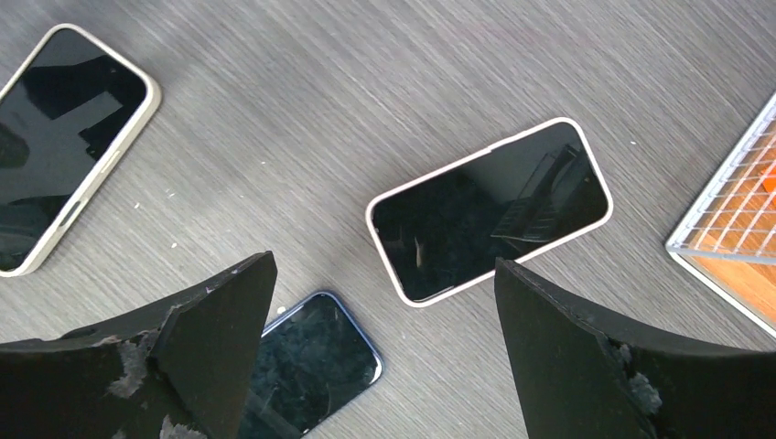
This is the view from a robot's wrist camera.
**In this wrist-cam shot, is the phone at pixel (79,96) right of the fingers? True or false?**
false

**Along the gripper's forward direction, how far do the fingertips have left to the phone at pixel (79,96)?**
13.0 cm

